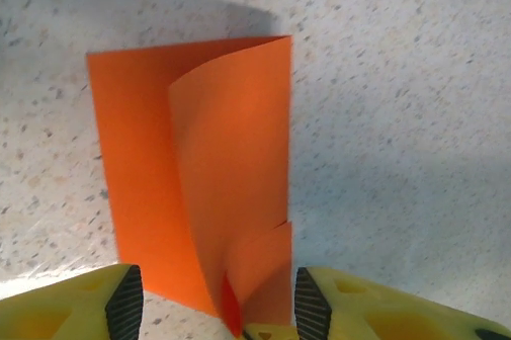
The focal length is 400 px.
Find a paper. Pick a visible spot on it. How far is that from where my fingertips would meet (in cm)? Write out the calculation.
Where the fingertips would meet: at (218, 283), depth ≈ 9.3 cm
Paper: at (191, 114), depth ≈ 16.0 cm
Forward = object depth - fingertip depth = 16.0 - 9.3 = 6.7 cm
Right of the fingertips ≈ -1.0 cm
Down from the fingertips ≈ -4.4 cm
Total distance = √(forward² + right² + down²) = √(6.7² + (-1.0)² + (-4.4)²) = 8.1 cm
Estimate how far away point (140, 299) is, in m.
0.10
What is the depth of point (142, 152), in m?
0.16
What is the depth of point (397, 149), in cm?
26.7
